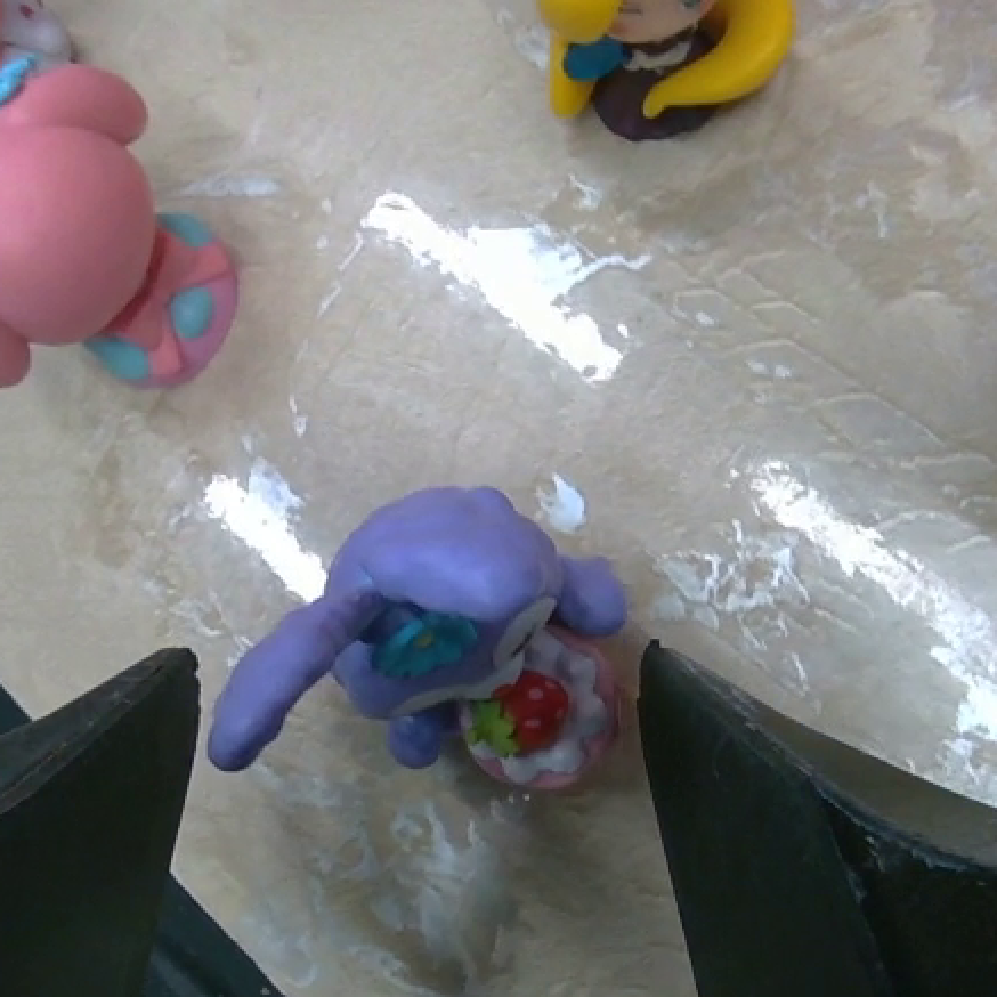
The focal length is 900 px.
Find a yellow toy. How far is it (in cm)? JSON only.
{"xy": [665, 58], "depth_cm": 14.9}
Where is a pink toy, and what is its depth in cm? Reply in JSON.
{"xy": [42, 245], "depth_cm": 14.6}
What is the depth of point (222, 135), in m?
0.195
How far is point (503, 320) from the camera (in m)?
0.172
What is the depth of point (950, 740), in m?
0.144
